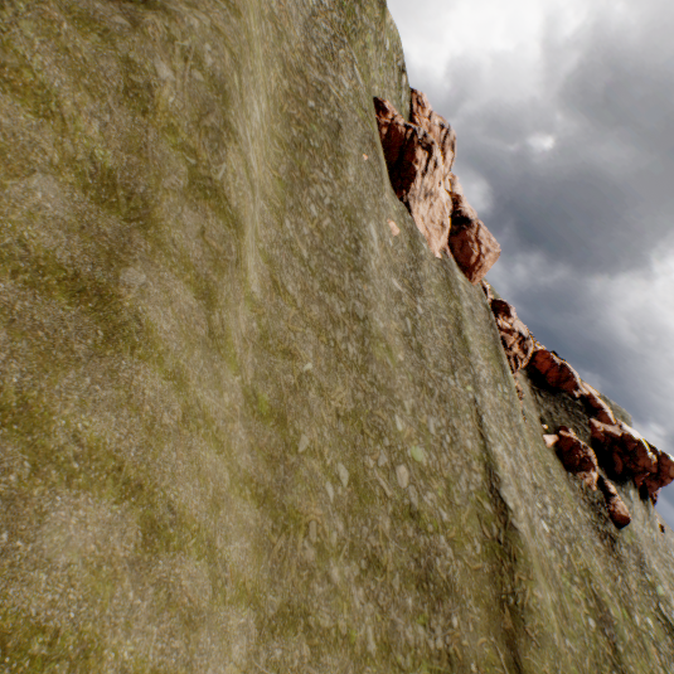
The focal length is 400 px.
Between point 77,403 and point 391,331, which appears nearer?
point 77,403

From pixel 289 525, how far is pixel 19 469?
11.2 m

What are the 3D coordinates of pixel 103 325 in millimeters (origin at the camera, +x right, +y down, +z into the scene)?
(-5814, -291, 9678)

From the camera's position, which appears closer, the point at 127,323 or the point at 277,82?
the point at 127,323

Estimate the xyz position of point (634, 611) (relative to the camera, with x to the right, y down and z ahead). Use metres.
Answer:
(31.98, 29.60, 47.02)

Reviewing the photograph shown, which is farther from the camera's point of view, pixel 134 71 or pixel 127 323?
pixel 134 71

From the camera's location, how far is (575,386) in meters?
65.7

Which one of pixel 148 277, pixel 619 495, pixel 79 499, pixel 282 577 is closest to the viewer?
pixel 79 499

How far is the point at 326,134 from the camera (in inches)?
1191

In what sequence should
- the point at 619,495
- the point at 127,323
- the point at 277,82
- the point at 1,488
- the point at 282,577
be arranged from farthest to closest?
the point at 619,495 > the point at 277,82 > the point at 282,577 > the point at 127,323 > the point at 1,488

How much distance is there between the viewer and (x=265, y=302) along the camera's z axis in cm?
1854

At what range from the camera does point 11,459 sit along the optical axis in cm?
737

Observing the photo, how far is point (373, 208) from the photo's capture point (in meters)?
33.6

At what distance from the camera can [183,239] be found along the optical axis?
12.9 metres

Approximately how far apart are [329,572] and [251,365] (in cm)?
960

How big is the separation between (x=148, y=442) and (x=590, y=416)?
6914 centimetres

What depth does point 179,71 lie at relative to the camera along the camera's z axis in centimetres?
1368

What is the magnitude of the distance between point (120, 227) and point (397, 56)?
59.5m

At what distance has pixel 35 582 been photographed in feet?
23.8

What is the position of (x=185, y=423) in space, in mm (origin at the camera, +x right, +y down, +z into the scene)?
(-4455, 2531, 11666)

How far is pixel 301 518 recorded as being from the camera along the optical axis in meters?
17.4

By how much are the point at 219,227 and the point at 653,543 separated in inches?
3088

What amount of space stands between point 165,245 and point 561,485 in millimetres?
54705
